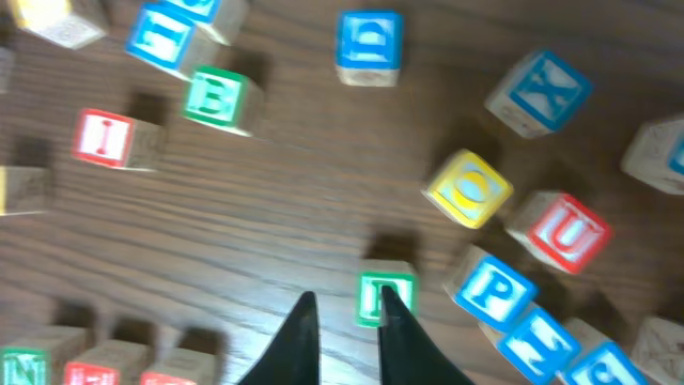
To keep clear of the blue block @ (x=497, y=292), should the operator jog the gripper to the left or right, as seen in the camera image?
left

Shifting the green cube @ (x=383, y=273) which way, left or right in the camera view, would widen the horizontal gap between it and the blue block @ (x=497, y=292)?
left

Are both of these false from the camera's view: 'the yellow block @ (x=468, y=190) is right of the gripper' and 'the gripper is left of the yellow block @ (x=468, y=190)'?
no

Which edge of the photo, right or left, is the yellow block @ (x=468, y=190) farther from?
left

